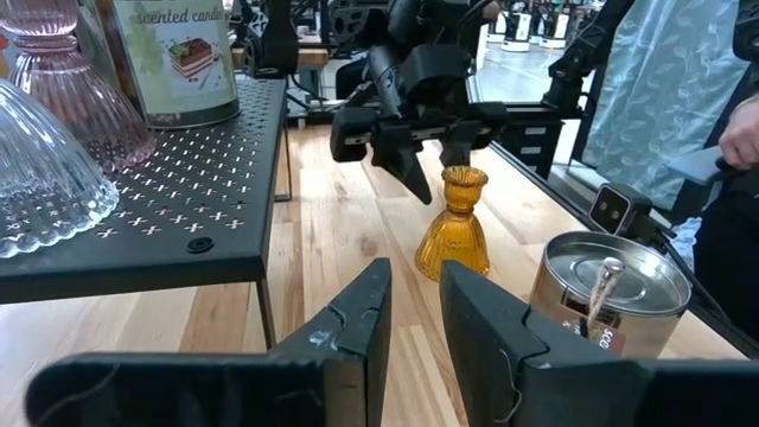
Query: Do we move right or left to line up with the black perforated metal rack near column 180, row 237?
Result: Left
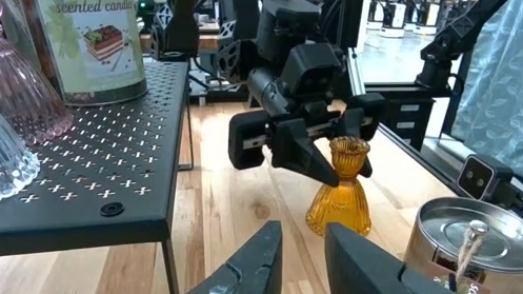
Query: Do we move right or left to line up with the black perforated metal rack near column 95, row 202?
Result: Left
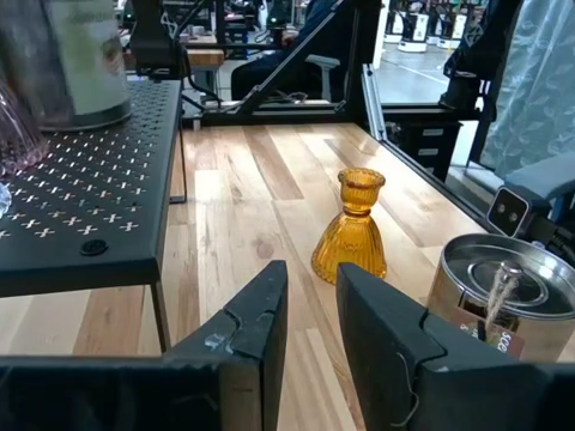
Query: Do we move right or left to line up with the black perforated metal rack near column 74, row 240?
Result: Left
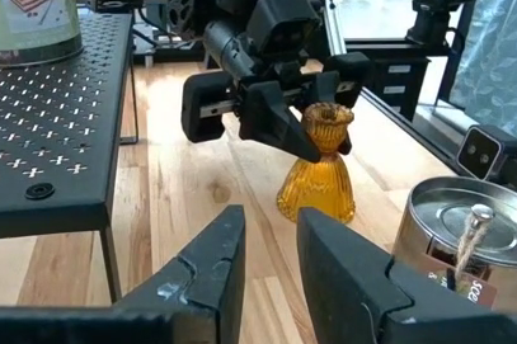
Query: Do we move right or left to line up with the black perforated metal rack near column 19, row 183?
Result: Left
